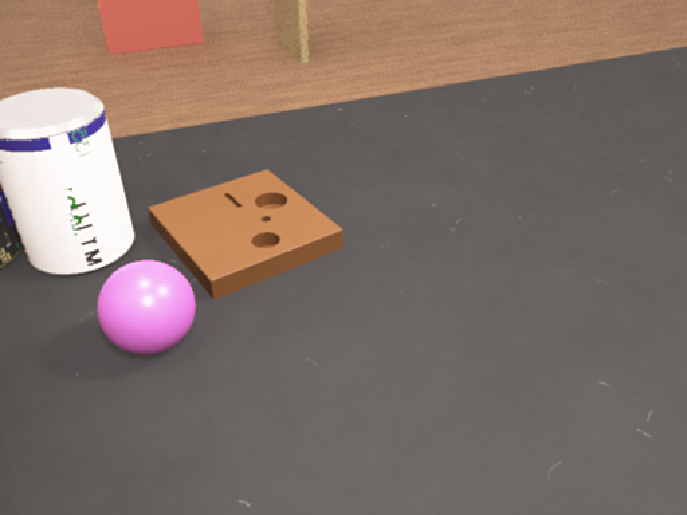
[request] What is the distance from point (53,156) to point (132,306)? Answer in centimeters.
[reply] 12
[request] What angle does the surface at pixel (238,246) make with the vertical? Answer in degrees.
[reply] 90
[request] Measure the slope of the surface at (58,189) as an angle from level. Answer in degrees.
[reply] 90
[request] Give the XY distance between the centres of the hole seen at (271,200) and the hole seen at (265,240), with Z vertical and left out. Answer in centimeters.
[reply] 5
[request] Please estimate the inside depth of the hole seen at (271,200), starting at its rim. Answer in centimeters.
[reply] 1
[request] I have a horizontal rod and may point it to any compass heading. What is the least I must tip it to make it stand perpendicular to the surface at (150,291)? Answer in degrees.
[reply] 55
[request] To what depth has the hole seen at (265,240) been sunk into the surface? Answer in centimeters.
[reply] 1
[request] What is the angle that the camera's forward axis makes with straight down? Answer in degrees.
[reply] 54
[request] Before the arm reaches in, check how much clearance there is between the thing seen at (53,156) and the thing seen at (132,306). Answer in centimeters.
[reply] 6
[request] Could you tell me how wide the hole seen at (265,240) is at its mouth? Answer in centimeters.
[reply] 2
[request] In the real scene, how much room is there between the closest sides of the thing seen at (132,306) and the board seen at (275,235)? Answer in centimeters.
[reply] 2
